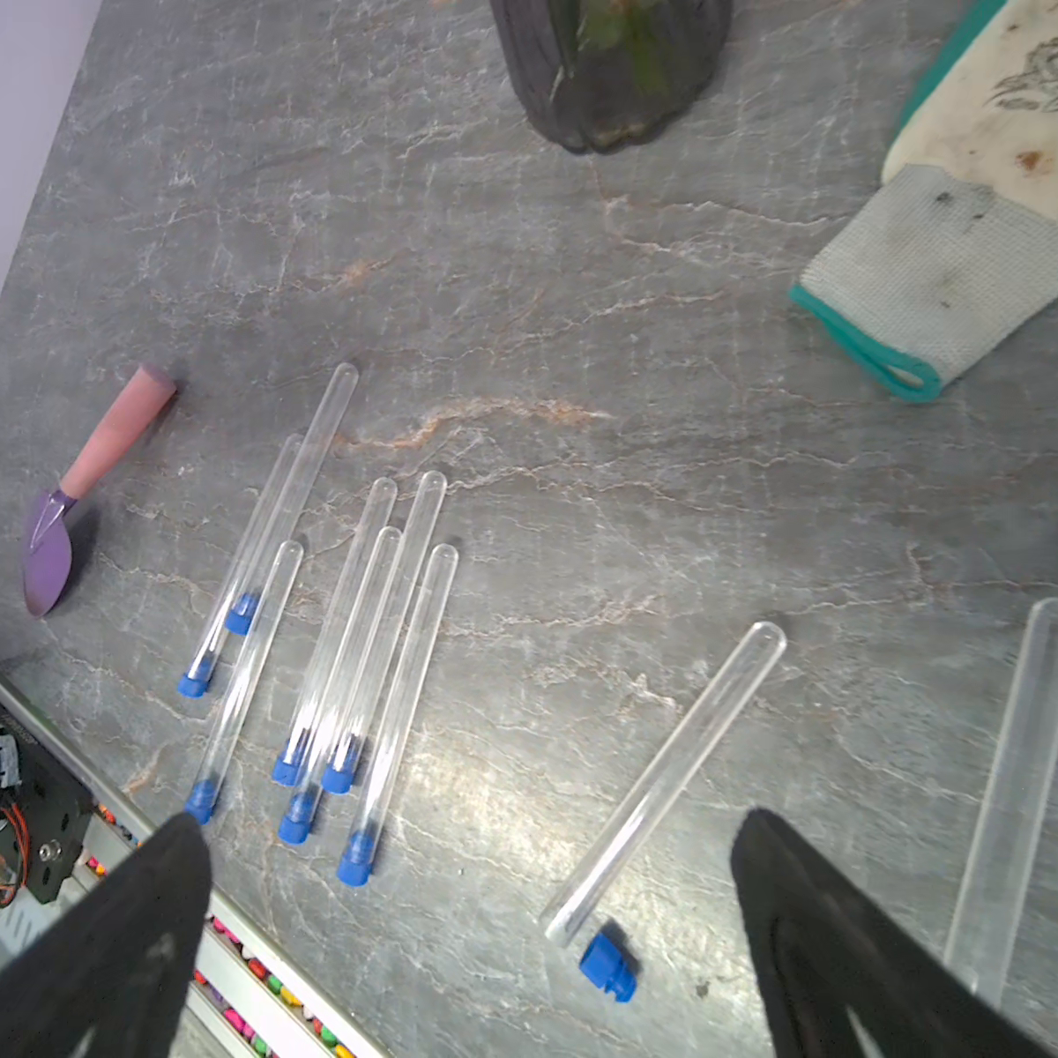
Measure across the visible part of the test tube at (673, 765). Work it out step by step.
Real span: about 15.8 cm
Edge pixels: (547, 937), (777, 626)
Span in the image = sqrt((777 - 547)^2 + (937 - 626)^2) = 387 px
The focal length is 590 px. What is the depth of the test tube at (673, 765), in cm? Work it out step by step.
Distance from the camera = focal length * real span / span in the image = 590 * 15.8 / 387 = 24.1 cm
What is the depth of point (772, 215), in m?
0.262
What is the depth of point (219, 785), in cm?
34.6
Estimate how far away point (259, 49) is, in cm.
43.6
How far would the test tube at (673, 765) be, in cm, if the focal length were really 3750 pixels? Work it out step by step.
Distance from the camera = focal length * real span / span in the image = 3750 * 15.8 / 387 = 153.1 cm
